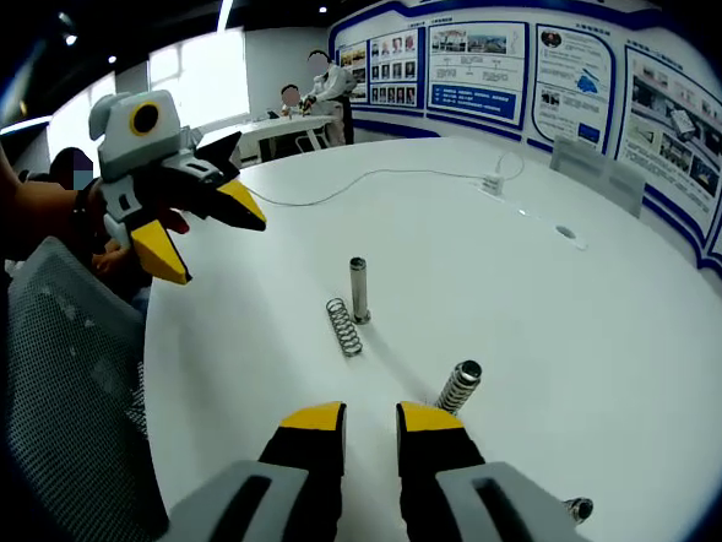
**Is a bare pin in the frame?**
Yes

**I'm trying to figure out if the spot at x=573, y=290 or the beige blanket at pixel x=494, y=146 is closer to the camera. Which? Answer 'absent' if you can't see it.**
absent

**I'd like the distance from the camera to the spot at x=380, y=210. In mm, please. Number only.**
380

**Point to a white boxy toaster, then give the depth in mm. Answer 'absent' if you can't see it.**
absent

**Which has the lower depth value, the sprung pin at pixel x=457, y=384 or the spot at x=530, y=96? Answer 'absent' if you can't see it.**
sprung pin at pixel x=457, y=384

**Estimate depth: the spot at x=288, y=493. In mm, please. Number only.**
42

